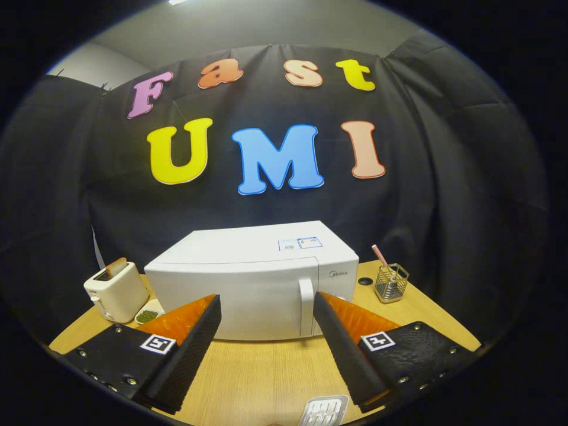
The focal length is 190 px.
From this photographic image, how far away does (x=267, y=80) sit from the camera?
682mm

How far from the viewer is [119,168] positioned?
637 millimetres

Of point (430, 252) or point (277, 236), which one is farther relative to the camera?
point (430, 252)

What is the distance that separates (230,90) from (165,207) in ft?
2.160

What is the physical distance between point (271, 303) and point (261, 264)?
85 millimetres

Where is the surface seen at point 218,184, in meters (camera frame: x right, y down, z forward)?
(-0.247, -0.125, 0.702)

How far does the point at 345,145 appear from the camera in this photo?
73.5cm

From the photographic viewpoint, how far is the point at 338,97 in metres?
0.718

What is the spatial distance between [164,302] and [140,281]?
12.11 inches

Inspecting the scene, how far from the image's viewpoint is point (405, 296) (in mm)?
447

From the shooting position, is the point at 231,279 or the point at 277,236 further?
the point at 277,236

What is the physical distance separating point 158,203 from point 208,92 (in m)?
0.615

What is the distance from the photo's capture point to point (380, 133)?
0.740m

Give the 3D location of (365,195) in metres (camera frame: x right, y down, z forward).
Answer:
(0.343, -0.086, 0.757)

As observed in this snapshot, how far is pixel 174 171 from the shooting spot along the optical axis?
67.7cm

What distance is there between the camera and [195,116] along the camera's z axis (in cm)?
66.9

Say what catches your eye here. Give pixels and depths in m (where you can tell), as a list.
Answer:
- door handle (305,307): 0.292 m
- toaster (116,290): 0.346 m
- desk (263,370)
- clear tray (322,412)
- wire holder (391,283)
- white microwave (251,284): 0.285 m
